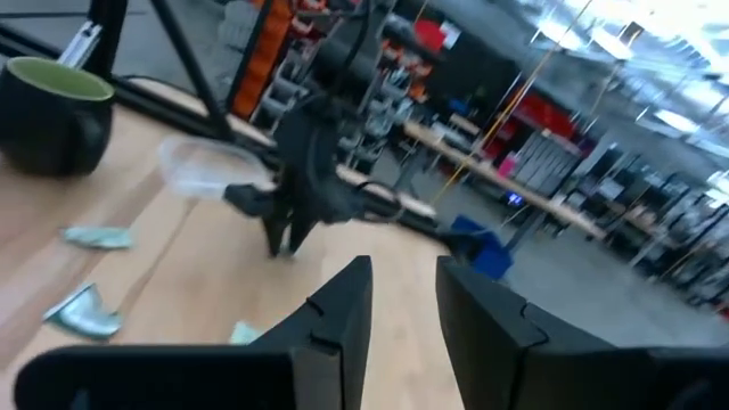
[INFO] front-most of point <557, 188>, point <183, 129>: point <183, 129>
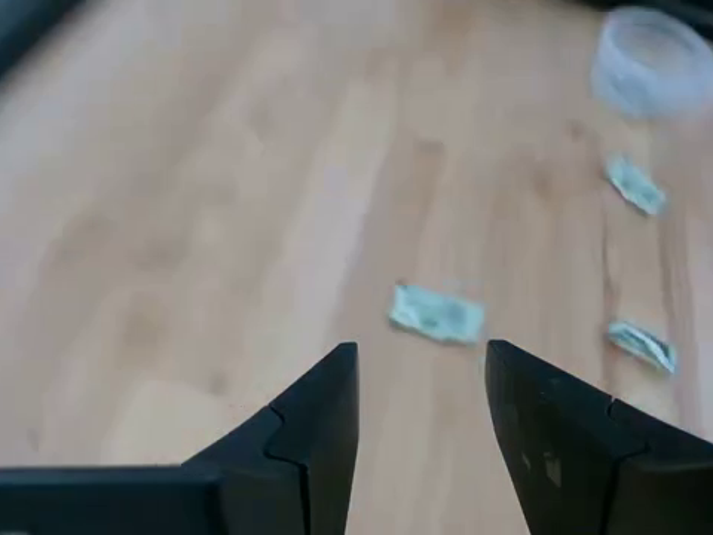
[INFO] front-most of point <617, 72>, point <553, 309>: point <553, 309>
